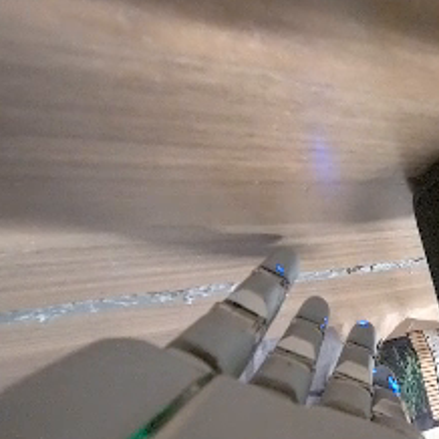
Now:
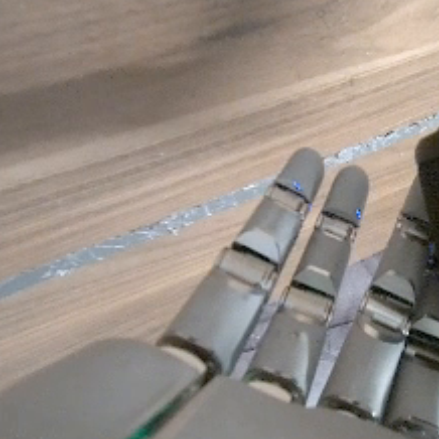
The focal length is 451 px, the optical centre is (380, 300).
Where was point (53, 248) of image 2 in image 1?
[58, 297]
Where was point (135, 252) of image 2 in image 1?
[133, 309]
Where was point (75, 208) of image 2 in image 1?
[122, 270]
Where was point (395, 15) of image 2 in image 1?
out of view
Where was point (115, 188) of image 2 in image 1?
[177, 260]
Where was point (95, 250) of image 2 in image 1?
[98, 303]
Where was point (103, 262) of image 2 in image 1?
[93, 313]
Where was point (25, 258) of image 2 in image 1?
[18, 301]
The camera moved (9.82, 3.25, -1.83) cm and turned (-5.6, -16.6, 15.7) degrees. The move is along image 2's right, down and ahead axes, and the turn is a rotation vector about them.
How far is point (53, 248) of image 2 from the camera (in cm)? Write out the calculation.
In image 1: (58, 297)
Lens distortion: small, but non-square pixels can throw off triangulation
Depth by eye: about 23.7 cm
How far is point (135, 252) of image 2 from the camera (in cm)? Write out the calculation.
In image 1: (133, 309)
Lens distortion: small
Corrected for the turn = (133, 309) rotated by (5.6, 16.6, -15.7) degrees = (287, 309)
Shift in x = 287 - 135 = 152 px
Pixels from centre = 287 - 380 = -93 px
Depth = (focal length * move right - pixels from centre * move ahead) / shift = (451 * 9.82 - (-93) * (-1.83)) / 152 = (4428.82 - 170.19) / 152 = 4258.63 / 152 = 28.0 cm
